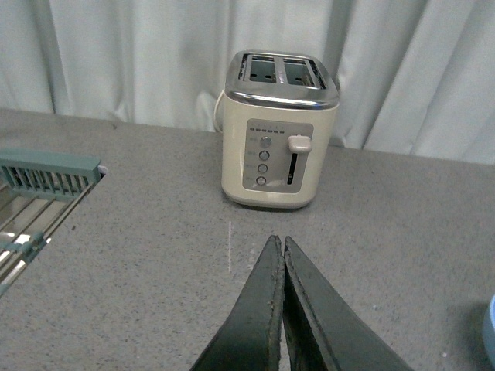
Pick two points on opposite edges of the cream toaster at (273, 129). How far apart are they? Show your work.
Actual span ≈ 14.2 cm
Opposite edges: (223, 125), (330, 134)
Apparent span = √((330 - 223)² + (134 - 125)²) = 107 px
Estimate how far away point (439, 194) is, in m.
0.558
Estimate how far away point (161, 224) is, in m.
0.442
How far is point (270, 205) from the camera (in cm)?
46.4
